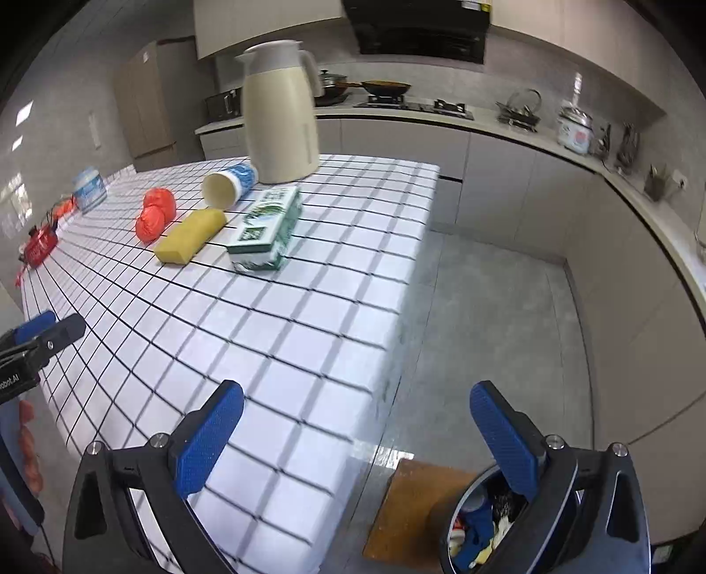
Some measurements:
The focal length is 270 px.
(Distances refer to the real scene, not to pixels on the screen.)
Calculate the distance from pixel (518,470) to pixel (504,196). Use a full sentence.
distance from pixel (518,470) to pixel (504,196) is roughly 172.3 cm
Judge whether pixel (561,179) lies more than 200 cm away from the camera. Return a boolean.
false
Please report the distance between the lens and pixel (179,280). Use a full sentence.
The camera sees pixel (179,280) at a depth of 27.8 cm.
When you look at this photo, can you tell me which of the two, pixel (399,234) or pixel (504,196), is positioned farther away from the camera that took it? Use a full sentence.
Of the two, pixel (399,234) and pixel (504,196), the farther is pixel (504,196).
For pixel (503,432) and pixel (329,465), which is farther from the camera? Use a full sentence.
Between pixel (503,432) and pixel (329,465), the object deeper in the scene is pixel (329,465).
Pixel (518,470) is less than 4 cm from camera, true? Return a boolean.
false
